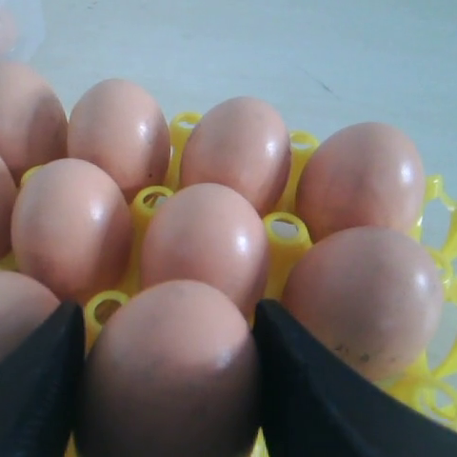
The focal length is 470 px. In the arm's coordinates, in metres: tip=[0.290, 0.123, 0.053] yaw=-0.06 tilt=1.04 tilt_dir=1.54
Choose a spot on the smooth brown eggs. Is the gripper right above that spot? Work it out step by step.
Smooth brown eggs: at (204, 243)
Spot straight below the gripper: (169, 333)
Offset right in the picture ~ 0.009 m
Offset up in the picture ~ 0.026 m
Picture right, in the arm's axes = (cos(yaw), sin(yaw)) = (cos(-0.06), sin(-0.06)) = (0.998, -0.060)
Picture up, in the arm's axes = (-sin(yaw), cos(yaw)) = (0.060, 0.998)
Move = offset right * picture right + offset up * picture up = 0.009 * (0.998, -0.060) + 0.026 * (0.060, 0.998) = (0.011, 0.025) m
Goal = tip + move = (0.290, 0.123) + (0.011, 0.025) = (0.301, 0.148) m
Length of the move = sqrt(0.011**2 + 0.025**2) = 0.027 m
Lined up (within 0.02 m)? 0.027 >= 0.02, so no
